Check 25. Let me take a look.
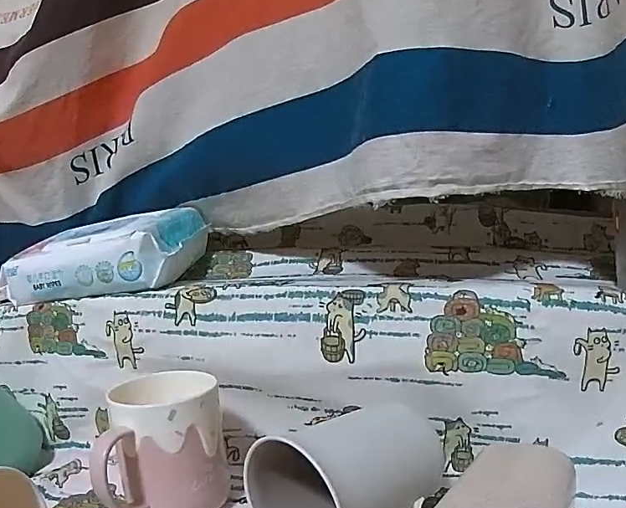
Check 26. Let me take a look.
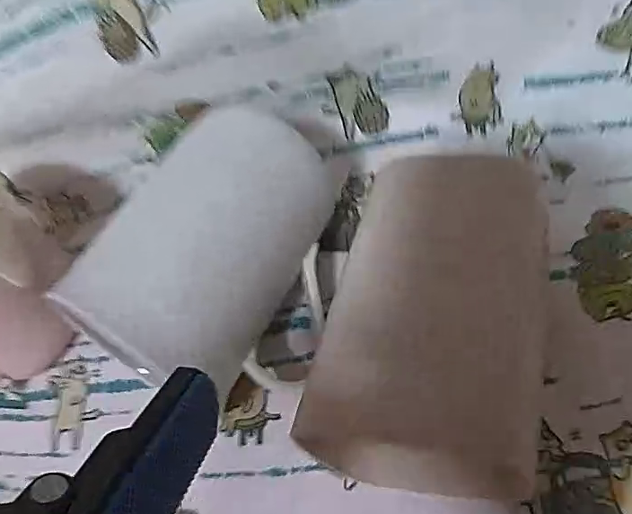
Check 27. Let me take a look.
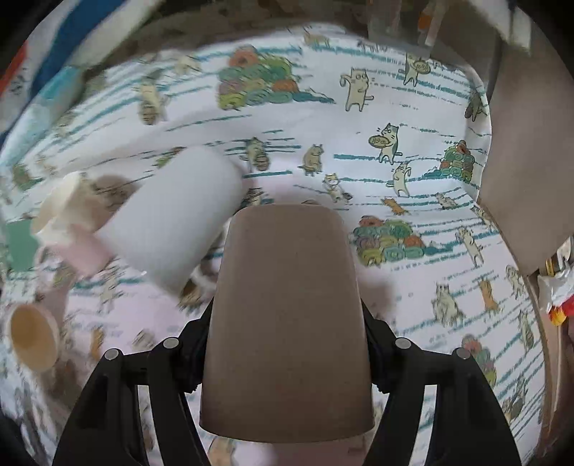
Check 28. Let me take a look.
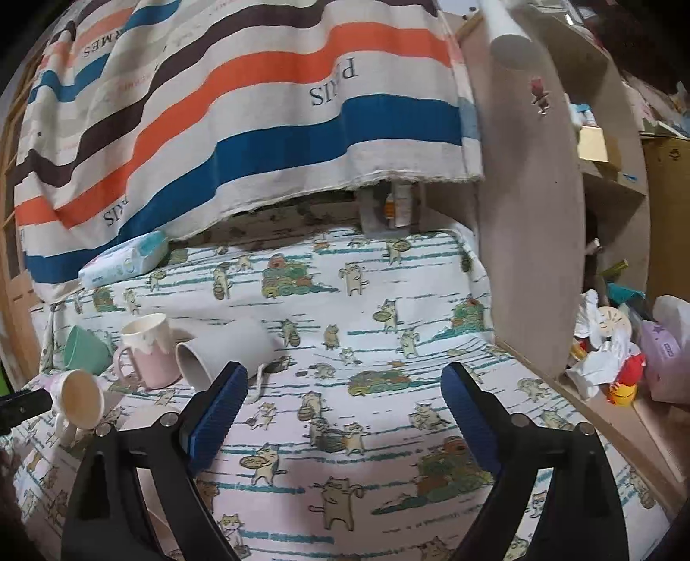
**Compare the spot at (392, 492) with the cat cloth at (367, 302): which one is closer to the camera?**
the spot at (392, 492)

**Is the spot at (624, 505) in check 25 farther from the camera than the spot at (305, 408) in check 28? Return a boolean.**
true

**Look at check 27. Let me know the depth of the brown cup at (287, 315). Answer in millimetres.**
74 millimetres

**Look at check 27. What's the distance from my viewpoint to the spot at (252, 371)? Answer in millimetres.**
63 millimetres

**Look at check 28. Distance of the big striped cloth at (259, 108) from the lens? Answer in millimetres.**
294 millimetres

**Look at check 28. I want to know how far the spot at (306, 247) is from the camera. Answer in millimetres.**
381 millimetres

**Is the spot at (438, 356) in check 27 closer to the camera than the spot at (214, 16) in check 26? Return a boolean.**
true

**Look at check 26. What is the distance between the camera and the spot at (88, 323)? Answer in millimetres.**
176 millimetres

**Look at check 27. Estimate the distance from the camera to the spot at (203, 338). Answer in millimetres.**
77 millimetres

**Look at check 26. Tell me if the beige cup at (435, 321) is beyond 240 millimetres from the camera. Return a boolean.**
false

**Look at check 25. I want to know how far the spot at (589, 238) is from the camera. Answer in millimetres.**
490 millimetres

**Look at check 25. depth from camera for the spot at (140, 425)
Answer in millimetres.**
307 millimetres

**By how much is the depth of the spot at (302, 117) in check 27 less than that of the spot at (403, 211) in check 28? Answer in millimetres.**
170 millimetres

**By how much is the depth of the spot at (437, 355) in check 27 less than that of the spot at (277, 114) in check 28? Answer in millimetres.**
245 millimetres

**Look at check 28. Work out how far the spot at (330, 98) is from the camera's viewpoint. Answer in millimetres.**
326 millimetres

